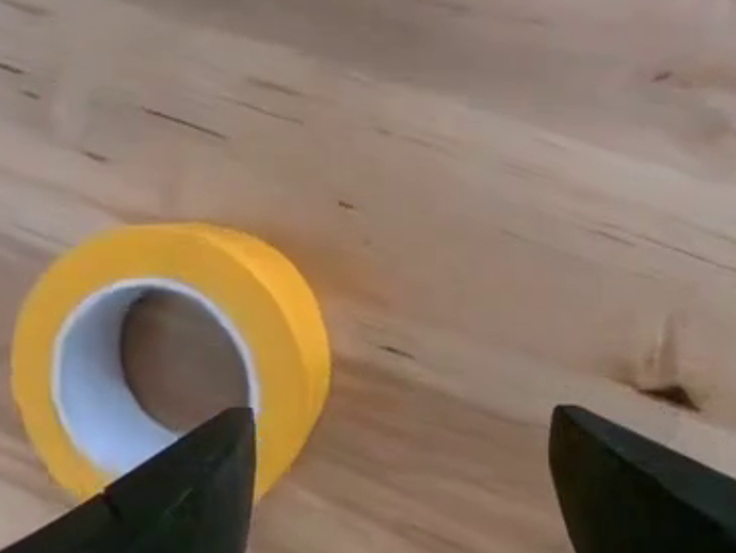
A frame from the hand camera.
The yellow tape @ <172, 356> is to the right of the end effector, true?
Nope.

Along the gripper's pointing direction, would the yellow tape @ <172, 356> lie beyond a 3cm advance?
Yep.

